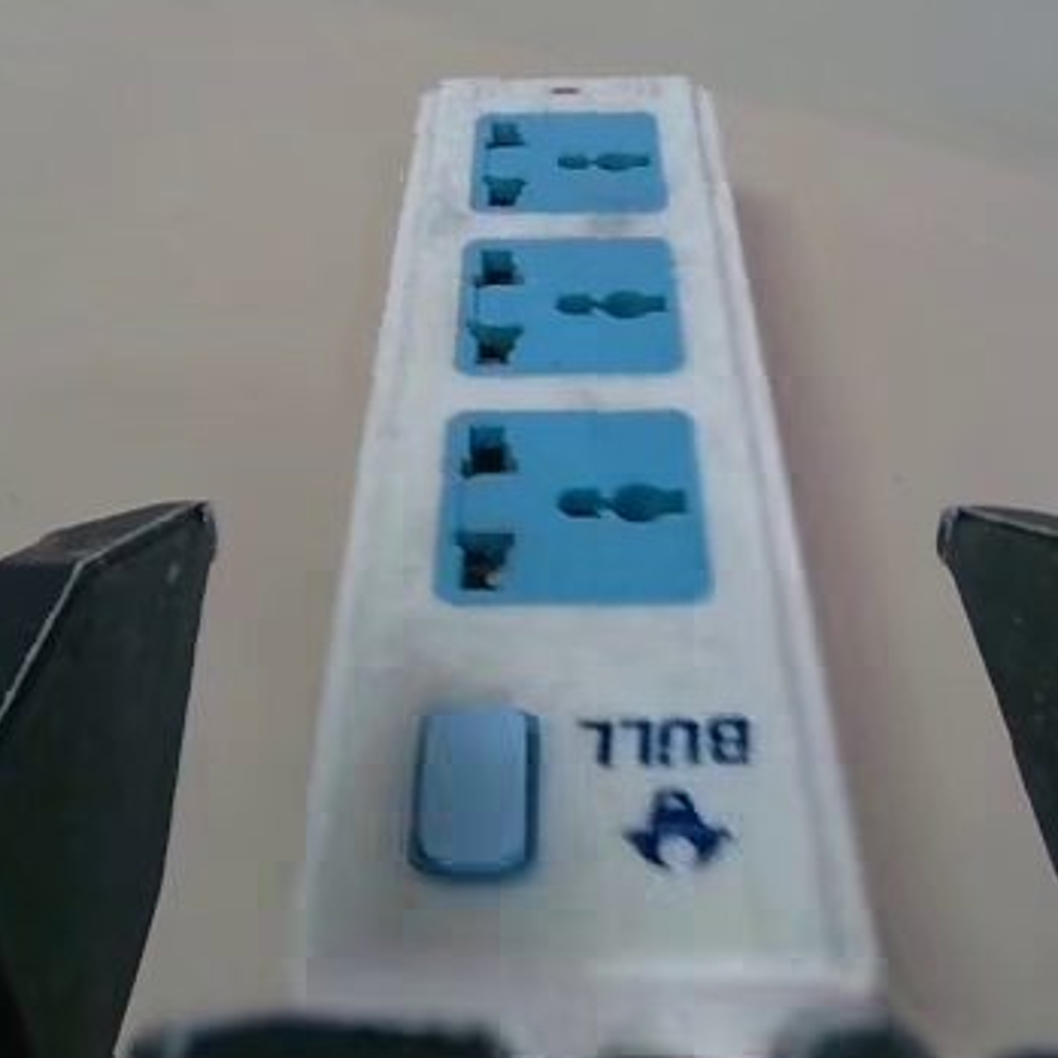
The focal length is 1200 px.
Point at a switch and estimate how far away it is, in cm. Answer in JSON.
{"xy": [477, 774], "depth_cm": 11.7}
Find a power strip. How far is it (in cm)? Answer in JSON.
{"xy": [583, 850], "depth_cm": 11.3}
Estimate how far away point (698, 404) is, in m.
0.161
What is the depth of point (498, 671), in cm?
12.8
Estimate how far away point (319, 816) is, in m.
0.116
